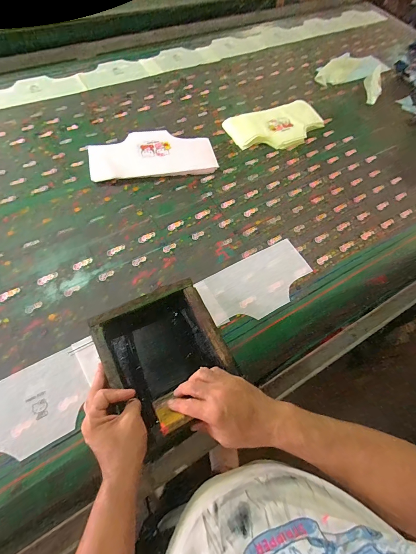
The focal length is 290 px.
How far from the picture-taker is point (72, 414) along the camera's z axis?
490 mm

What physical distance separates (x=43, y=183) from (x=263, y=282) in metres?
0.612

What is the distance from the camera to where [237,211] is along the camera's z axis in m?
0.748

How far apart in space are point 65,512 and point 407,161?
1270 millimetres

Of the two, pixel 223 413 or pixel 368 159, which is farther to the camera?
pixel 368 159

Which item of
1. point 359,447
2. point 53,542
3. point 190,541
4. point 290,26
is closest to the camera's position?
point 190,541

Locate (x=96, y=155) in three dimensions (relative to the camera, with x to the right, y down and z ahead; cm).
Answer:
(-30.6, -33.4, 79.6)

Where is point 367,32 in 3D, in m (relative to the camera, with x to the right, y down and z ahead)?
(0.746, -1.146, 1.352)

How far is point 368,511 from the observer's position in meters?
0.347

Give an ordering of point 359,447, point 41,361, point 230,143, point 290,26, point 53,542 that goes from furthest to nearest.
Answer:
point 290,26 → point 230,143 → point 41,361 → point 53,542 → point 359,447

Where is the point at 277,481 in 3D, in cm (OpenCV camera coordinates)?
(8.8, 25.7, 36.4)

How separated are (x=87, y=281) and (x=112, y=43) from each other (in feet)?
3.697

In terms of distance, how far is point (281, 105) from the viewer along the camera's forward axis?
3.272ft

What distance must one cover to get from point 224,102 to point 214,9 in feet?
4.083

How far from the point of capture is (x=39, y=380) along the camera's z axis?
512mm

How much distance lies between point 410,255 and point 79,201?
2.795ft

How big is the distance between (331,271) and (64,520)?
2.238 feet

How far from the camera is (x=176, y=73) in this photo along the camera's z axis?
42.23 inches

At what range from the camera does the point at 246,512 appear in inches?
12.79

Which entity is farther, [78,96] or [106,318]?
[78,96]

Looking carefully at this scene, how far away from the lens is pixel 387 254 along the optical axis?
72.5 cm

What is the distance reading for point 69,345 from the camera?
0.546 m

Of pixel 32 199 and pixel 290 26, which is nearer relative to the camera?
pixel 32 199
